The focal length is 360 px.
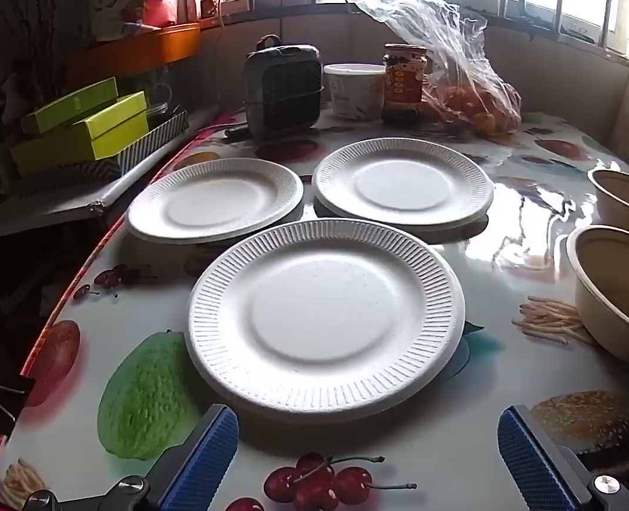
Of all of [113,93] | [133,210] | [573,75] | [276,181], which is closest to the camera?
[133,210]

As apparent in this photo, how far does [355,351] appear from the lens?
0.656 ft

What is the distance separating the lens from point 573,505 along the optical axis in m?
0.048

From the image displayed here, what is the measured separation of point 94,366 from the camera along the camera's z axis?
208mm

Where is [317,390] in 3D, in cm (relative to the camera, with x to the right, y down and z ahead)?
(0.0, 6.8, 17.5)

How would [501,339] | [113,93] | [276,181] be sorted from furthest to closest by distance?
[113,93], [276,181], [501,339]

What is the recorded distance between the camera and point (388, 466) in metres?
0.143

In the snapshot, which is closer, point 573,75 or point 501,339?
point 501,339

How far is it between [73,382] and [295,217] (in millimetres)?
227

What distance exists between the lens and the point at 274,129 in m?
0.499

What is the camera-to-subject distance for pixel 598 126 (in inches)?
26.67

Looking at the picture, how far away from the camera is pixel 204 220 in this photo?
12.95 inches

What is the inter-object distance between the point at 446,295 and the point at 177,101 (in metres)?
0.729

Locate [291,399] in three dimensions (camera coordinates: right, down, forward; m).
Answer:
(-0.012, 0.070, 0.169)

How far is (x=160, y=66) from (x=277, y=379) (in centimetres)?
68.0

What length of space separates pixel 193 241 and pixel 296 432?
6.85 inches

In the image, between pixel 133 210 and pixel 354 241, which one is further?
pixel 133 210

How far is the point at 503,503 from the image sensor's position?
0.387ft

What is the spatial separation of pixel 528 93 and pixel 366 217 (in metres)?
0.688

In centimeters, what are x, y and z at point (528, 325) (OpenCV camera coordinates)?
(13.7, 4.2, 20.2)

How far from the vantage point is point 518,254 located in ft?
0.862

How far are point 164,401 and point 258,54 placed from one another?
17.03 inches

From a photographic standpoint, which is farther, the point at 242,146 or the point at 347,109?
the point at 347,109
